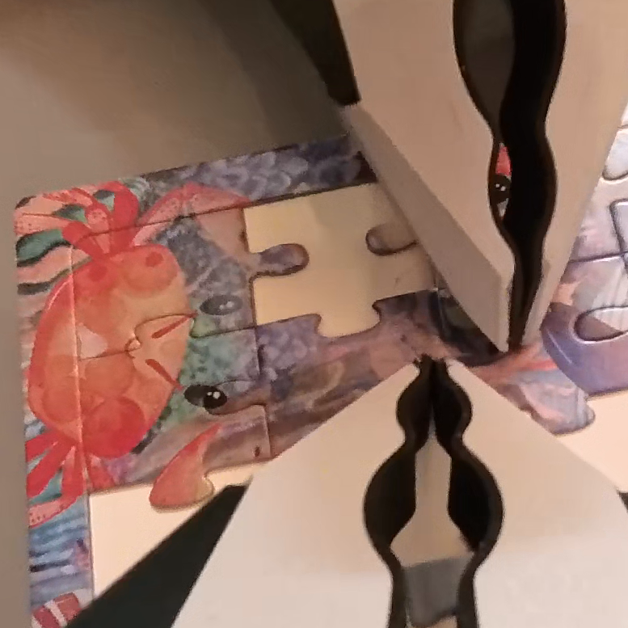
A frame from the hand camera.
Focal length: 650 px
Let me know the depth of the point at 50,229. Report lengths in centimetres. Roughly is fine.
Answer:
Close to 20 centimetres.
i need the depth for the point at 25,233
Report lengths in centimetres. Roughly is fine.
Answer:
Looks like 20 centimetres.
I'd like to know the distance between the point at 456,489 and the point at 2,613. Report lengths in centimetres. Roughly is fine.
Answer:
Best guess: 12 centimetres.
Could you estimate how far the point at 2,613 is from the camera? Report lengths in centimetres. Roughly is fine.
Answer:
Looks like 16 centimetres.
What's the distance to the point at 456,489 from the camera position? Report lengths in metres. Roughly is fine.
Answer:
Roughly 0.11 metres.
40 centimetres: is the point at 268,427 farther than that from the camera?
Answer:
no
